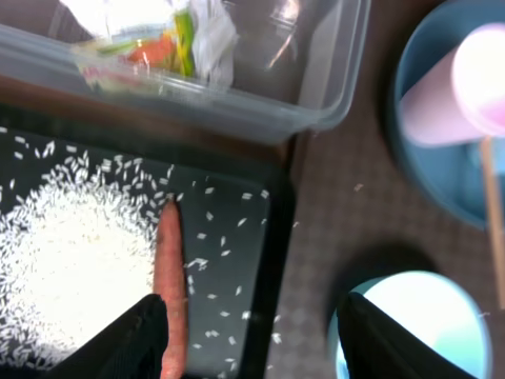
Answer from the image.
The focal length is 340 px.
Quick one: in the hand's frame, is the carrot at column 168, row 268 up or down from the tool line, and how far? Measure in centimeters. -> 8.7 cm down
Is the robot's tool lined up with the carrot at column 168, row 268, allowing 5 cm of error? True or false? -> false
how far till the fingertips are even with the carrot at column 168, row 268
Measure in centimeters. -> about 12.4 cm
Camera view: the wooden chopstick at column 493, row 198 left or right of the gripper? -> right
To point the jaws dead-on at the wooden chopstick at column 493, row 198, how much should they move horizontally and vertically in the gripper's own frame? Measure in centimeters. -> 19.1 cm right, 5.0 cm down
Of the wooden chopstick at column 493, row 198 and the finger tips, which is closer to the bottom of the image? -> the finger tips
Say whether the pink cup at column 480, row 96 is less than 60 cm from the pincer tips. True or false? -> true
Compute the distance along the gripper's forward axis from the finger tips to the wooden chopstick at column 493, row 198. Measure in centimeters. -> about 16.5 cm
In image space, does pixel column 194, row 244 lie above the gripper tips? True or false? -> true
